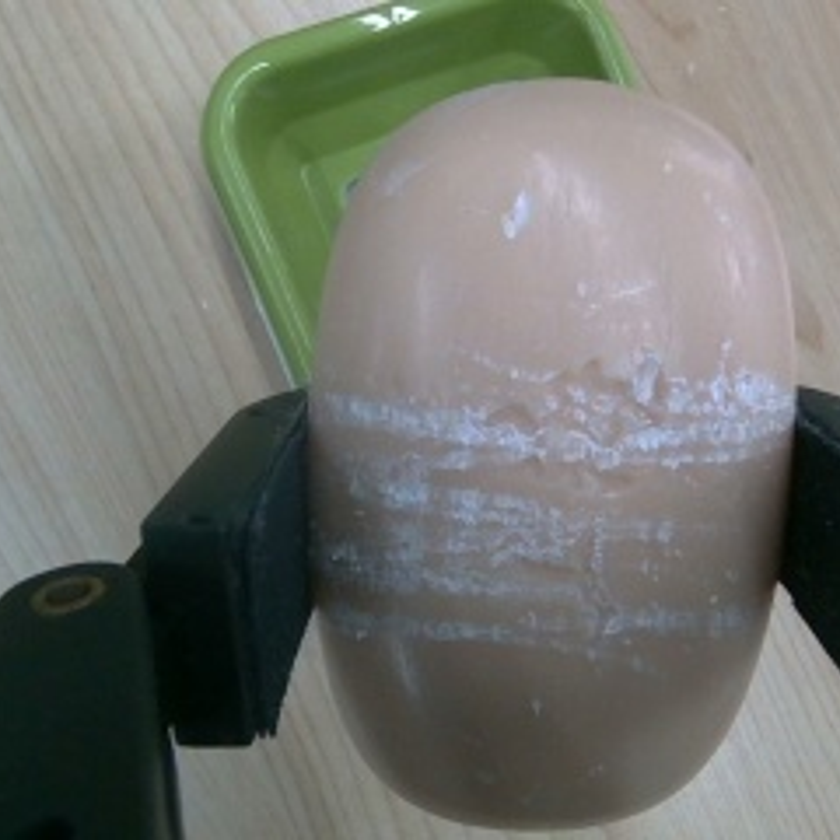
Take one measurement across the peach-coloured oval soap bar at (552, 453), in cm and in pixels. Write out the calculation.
Physical size ~ 5.0 cm
Edges: (313, 453), (789, 453)
Size in pixels = 789 - 313 = 476 px
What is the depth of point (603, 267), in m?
0.070
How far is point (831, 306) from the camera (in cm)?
21.3
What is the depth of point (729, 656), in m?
0.081
